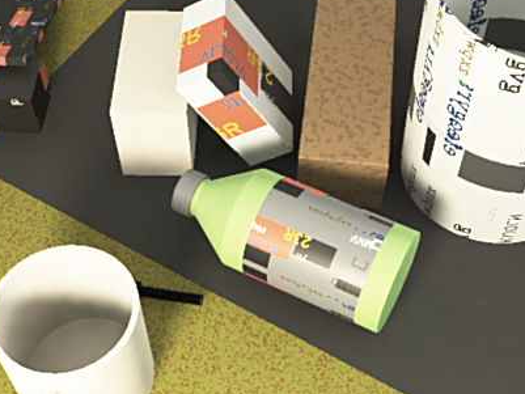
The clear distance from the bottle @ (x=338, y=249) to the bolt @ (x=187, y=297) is 2.4 cm.
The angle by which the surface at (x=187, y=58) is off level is 31 degrees.
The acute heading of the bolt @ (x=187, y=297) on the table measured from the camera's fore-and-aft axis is 80 degrees.
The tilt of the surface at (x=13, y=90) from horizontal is 0 degrees.
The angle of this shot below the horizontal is 55 degrees.
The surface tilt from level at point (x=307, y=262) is 49 degrees.
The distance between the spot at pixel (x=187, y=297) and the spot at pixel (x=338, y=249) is 10.9 cm.
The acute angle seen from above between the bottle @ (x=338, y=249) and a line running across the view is 27 degrees.
